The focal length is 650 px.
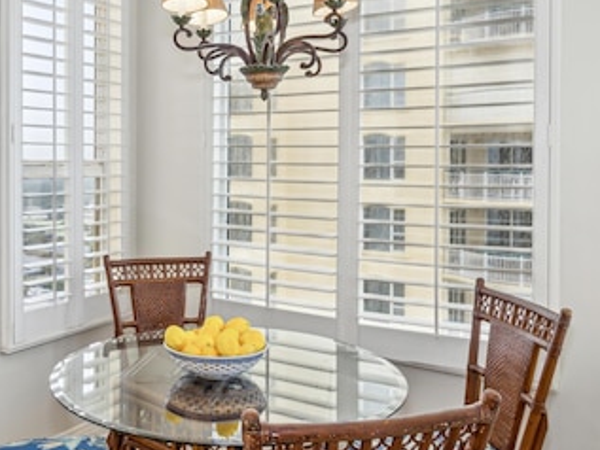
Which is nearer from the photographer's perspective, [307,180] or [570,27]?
[570,27]

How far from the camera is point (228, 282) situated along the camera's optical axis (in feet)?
11.3

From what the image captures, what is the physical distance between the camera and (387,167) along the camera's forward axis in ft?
9.83

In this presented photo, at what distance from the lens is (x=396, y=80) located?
2.92m

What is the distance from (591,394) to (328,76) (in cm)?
168

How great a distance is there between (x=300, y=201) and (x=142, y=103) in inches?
45.3

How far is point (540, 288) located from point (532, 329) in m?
0.56

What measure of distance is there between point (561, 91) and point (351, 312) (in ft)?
4.23

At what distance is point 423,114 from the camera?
2886 millimetres

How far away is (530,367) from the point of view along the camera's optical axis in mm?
2235

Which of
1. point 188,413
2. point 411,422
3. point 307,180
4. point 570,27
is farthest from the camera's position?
point 307,180

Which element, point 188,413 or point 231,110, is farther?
point 231,110

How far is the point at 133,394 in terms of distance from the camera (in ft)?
6.65

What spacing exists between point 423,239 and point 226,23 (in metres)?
1.49

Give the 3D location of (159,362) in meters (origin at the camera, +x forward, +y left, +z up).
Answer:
(2.34, 0.51, -0.49)

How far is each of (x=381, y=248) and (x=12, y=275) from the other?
1.71 metres

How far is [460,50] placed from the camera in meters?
2.79

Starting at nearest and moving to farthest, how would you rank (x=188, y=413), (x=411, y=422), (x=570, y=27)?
(x=411, y=422) → (x=188, y=413) → (x=570, y=27)

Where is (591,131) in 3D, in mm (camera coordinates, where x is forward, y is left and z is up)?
(2671, -1095, 370)

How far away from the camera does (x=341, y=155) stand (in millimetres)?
3093

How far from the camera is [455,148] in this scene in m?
2.84

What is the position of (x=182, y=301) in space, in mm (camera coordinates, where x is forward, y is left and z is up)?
(3107, 567, -363)
